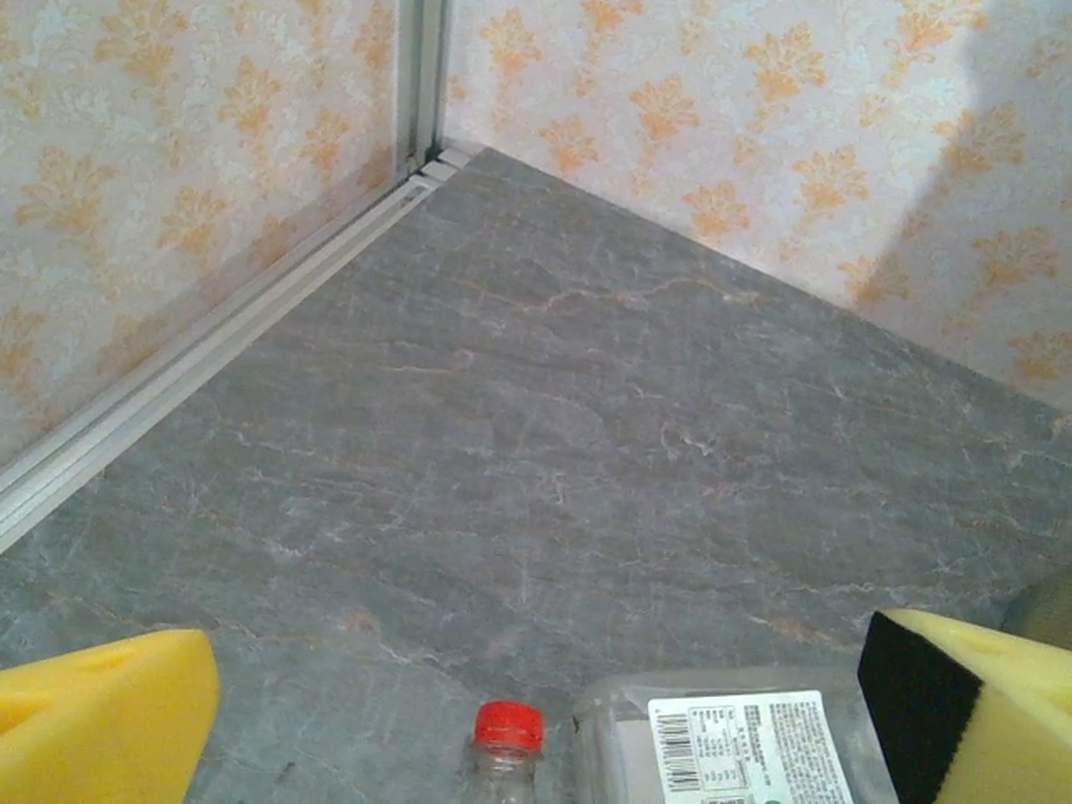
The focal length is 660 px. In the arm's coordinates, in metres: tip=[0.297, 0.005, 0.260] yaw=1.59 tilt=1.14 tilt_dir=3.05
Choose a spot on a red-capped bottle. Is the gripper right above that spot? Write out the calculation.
Red-capped bottle: at (506, 744)
Where the gripper would land: below the image
Error right in the image ≈ 0.032 m
Error up in the image ≈ 0.030 m
Image right, in the arm's axes = (cos(yaw), sin(yaw)) = (cos(1.59), sin(1.59)) = (-0.019, 1.000)
Image up, in the arm's axes = (-sin(yaw), cos(yaw)) = (-1.000, -0.019)
Move = error right × image right + error up × image up = 0.032 × (-0.019, 1.000) + 0.030 × (-1.000, -0.019) = (-0.031, 0.031) m
Goal = tip + move = (0.297, 0.005) + (-0.031, 0.031) = (0.266, 0.036) m
Distance to move = √((-0.031)² + 0.031²) = 0.044 m
Lined up (within 0.02 m)? 0.044 ≥ 0.02, so no
